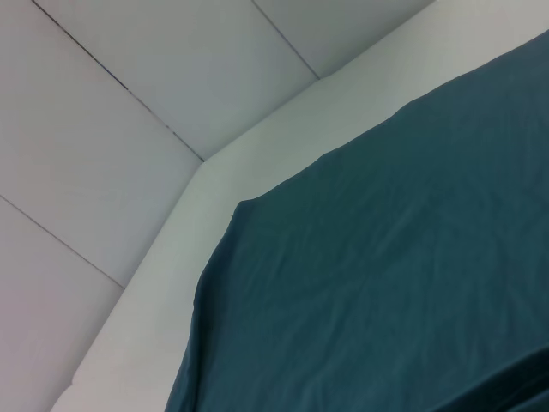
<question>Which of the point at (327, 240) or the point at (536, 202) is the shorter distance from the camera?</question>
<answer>The point at (536, 202)</answer>
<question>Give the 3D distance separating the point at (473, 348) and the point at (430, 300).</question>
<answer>61 millimetres</answer>
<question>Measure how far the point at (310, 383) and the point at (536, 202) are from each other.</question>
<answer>217 millimetres</answer>
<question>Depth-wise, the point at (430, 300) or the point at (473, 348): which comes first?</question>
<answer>The point at (473, 348)</answer>
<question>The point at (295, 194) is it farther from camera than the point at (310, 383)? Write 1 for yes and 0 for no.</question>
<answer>1</answer>
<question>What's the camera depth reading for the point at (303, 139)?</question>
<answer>838 millimetres</answer>
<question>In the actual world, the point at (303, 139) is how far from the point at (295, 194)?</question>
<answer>165 millimetres</answer>
